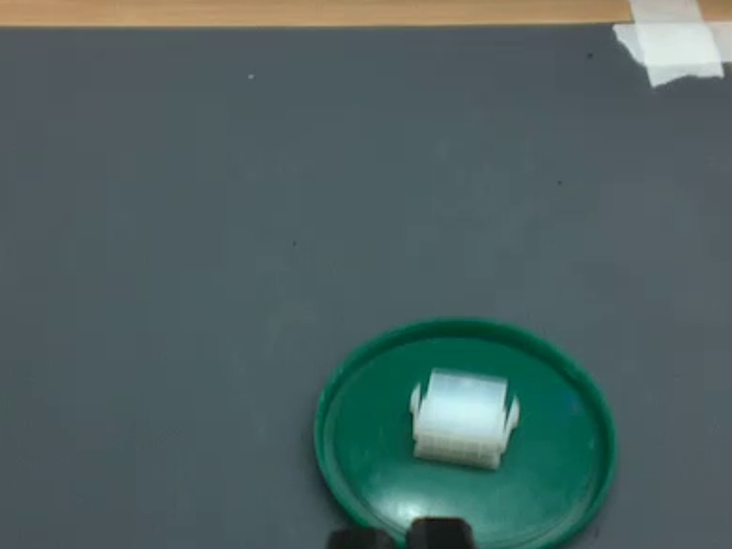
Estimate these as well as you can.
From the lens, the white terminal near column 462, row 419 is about 0.321 meters away.
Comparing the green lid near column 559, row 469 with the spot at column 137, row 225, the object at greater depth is the spot at column 137, row 225.
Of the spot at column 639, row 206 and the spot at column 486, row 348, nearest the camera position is the spot at column 486, row 348.
